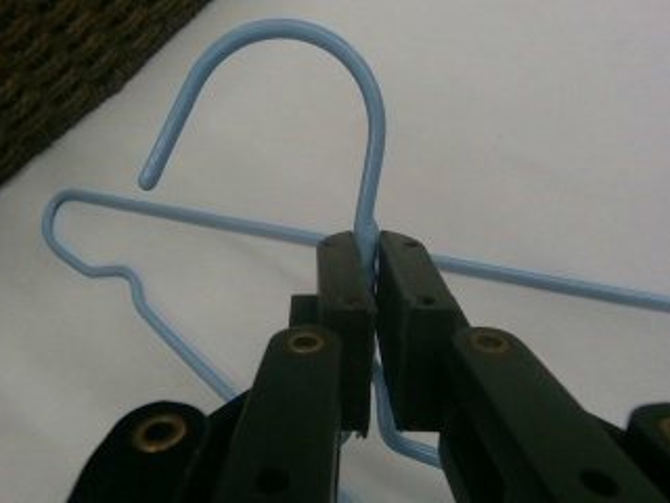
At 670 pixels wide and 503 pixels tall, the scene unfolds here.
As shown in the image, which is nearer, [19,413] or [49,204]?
[19,413]

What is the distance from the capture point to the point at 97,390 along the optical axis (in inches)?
7.59

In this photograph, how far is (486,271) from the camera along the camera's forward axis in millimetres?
188

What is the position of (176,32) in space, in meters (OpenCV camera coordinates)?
(-0.100, -0.139, 0.284)

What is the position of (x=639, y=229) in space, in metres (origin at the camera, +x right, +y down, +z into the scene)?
(0.123, -0.009, 0.186)

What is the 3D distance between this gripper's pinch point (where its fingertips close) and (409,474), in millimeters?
90

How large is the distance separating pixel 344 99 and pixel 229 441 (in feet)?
0.685

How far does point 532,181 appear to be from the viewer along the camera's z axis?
0.203 metres

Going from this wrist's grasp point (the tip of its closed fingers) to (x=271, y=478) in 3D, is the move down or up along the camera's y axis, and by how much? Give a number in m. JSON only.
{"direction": "down", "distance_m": 0.018}

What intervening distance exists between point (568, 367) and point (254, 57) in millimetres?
226

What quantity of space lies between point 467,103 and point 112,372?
208mm

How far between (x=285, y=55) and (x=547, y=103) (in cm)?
14.3

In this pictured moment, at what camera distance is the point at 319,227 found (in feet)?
0.689

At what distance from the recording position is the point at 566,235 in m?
0.190

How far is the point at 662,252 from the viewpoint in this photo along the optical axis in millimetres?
181

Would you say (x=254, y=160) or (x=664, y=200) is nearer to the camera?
(x=664, y=200)

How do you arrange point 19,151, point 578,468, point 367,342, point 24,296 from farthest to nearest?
point 19,151 > point 24,296 > point 367,342 > point 578,468

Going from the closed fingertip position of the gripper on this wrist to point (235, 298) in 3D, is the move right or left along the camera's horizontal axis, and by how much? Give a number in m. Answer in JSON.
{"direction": "left", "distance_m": 0.050}

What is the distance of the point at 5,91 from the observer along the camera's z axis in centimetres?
22.5

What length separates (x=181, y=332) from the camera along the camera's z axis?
19.9 centimetres

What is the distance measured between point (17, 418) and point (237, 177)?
0.479 feet

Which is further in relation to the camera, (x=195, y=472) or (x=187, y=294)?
(x=187, y=294)

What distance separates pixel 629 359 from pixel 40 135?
303mm

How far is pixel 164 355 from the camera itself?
0.640ft

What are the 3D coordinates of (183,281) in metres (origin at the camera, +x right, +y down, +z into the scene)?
(-0.070, 0.014, 0.209)

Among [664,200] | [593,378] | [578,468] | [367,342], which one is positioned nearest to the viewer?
[578,468]

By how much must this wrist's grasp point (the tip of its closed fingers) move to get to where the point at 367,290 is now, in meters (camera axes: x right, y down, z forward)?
(0.000, 0.001, -0.029)
